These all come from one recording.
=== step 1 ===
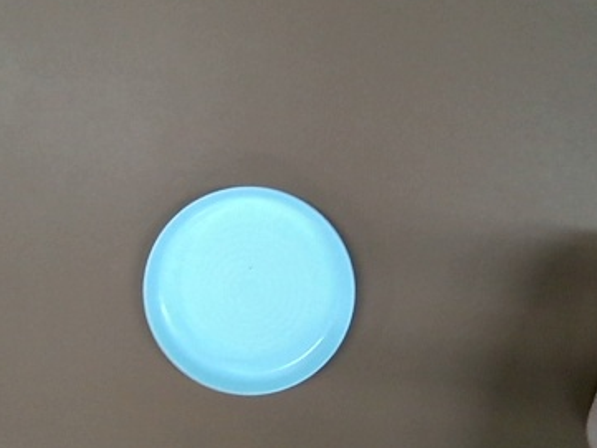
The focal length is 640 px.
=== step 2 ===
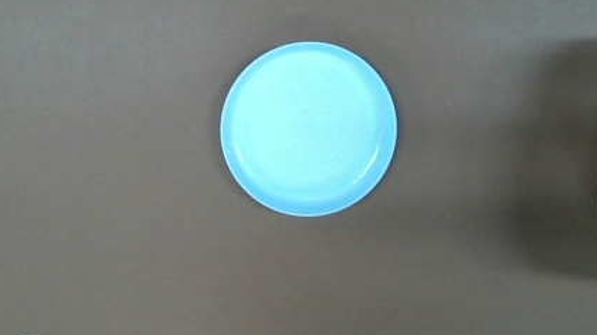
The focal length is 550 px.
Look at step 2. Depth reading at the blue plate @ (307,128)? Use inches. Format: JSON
{"estimate_in": 23.3}
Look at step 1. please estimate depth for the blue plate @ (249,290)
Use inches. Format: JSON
{"estimate_in": 22.8}
